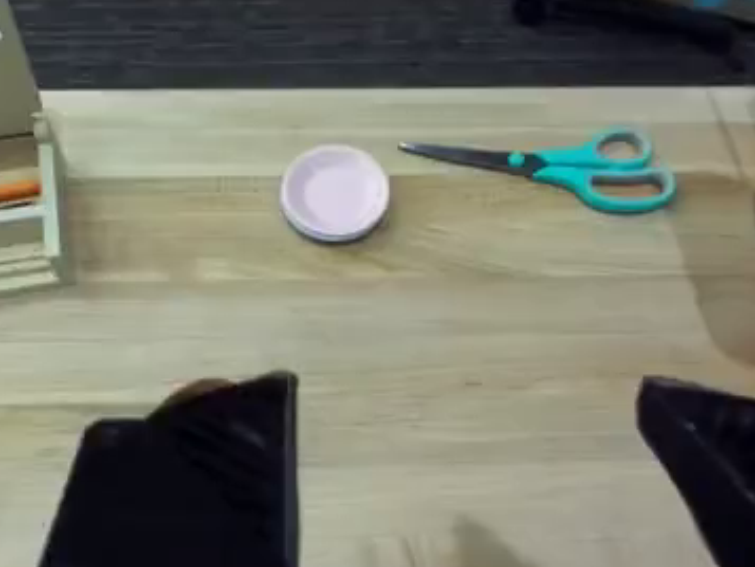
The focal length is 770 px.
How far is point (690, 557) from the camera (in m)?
0.477
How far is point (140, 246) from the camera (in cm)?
57.0
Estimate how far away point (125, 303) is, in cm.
54.9
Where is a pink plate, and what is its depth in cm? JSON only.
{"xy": [335, 183], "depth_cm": 58.7}
